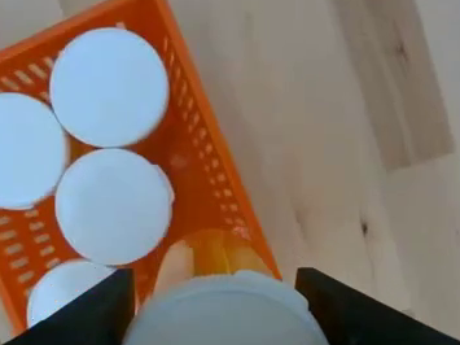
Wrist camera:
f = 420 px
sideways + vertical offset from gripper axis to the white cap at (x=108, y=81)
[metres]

0.038 left, 0.049 up

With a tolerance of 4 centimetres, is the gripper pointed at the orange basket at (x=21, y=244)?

no

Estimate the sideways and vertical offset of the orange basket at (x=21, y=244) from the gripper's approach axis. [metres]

0.086 left, 0.025 down

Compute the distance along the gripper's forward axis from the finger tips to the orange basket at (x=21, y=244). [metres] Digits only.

0.085

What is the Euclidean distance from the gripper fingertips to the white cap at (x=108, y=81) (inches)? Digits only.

3.7

